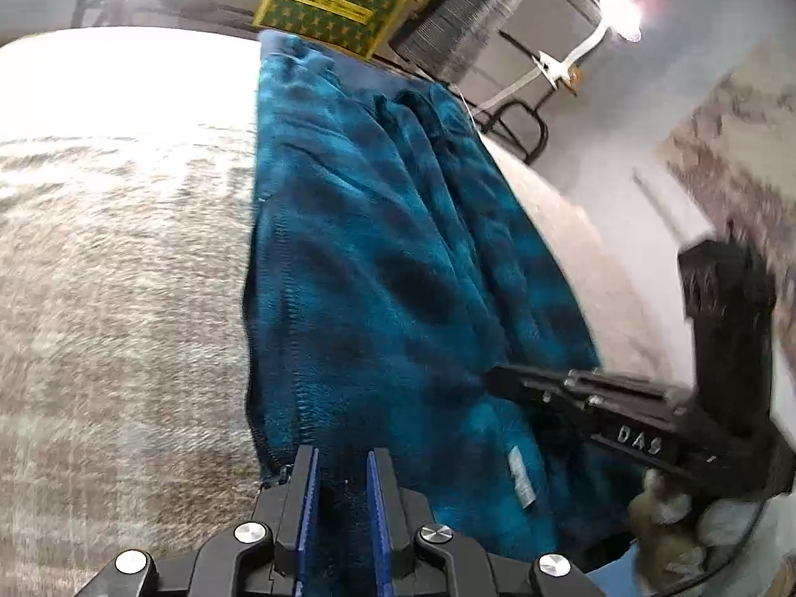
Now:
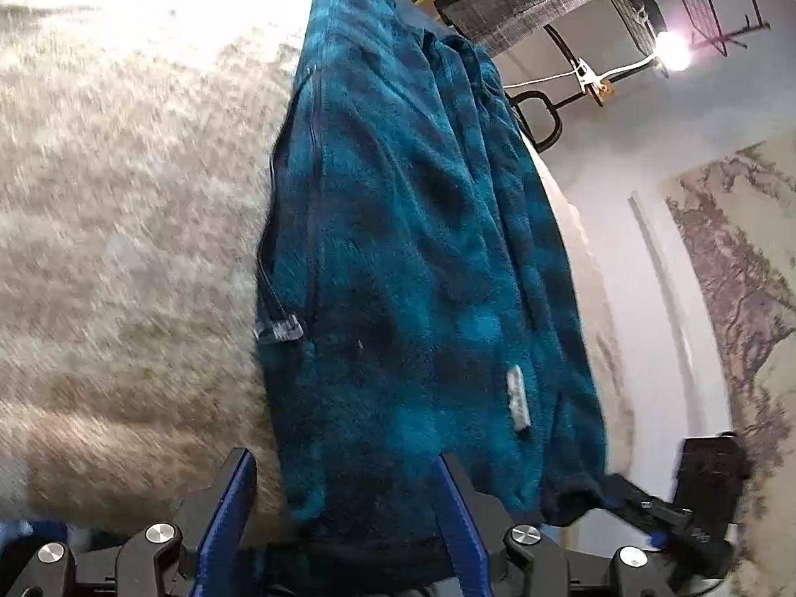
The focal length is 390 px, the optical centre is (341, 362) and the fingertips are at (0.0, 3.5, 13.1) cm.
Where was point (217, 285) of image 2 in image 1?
[216, 447]
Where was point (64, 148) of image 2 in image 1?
[60, 350]
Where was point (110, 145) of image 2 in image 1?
[97, 337]
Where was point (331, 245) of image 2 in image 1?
[307, 391]
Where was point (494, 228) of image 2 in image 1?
[478, 301]
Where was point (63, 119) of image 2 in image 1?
[52, 320]
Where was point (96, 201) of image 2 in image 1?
[99, 395]
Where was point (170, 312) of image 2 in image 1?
[181, 478]
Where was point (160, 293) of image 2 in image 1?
[169, 464]
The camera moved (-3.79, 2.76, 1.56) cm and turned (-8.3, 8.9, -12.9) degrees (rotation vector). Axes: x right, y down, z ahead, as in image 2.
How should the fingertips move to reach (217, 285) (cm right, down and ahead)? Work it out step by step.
Match in image 1: (216, 447)
Lens distortion: small
With the camera's turn undone = (216, 447) rotated by (8.3, -8.9, 12.9) degrees = (138, 355)
Parallax in x = 138 - 217 = -79 px
Pixels from centre = 138 - 341 = -203 px
Depth = (focal length * move right - pixels from centre * move ahead) / parallax = (390 * (-3.79) - (-203) * 1.56) / (-79) = (-1478.1 - (-316.68)) / (-79) = -1161.42 / (-79) = 14.7 cm
Right of the camera ≈ -4.9 cm
Down from the camera ≈ -3.0 cm
From the fingertips = (right, down, depth) - fingertips = (-4.9, -3.0, 14.7) - (0.0, 3.5, 13.1) = (-4.9, -6.5, 1.6) cm
Would the fingertips close on that exact spot? no
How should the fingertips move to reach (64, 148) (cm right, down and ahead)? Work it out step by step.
Match in image 1: (60, 350)
Lens distortion: too large to triangulate
Estimated depth ≈ 11.1 cm
Right of the camera ≈ -11.4 cm
Down from the camera ≈ -8.8 cm
From the fingertips = (right, down, depth) - fingertips = (-11.4, -8.8, 11.1) - (0.0, 3.5, 13.1) = (-11.4, -12.3, -2.0) cm
Would the fingertips close on that exact spot? no
